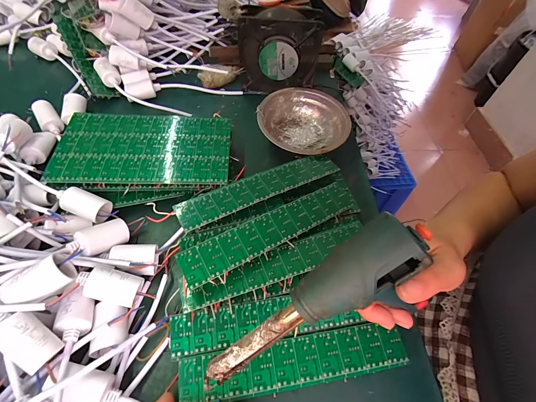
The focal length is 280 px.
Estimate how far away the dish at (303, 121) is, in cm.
41.0
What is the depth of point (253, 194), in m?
0.325
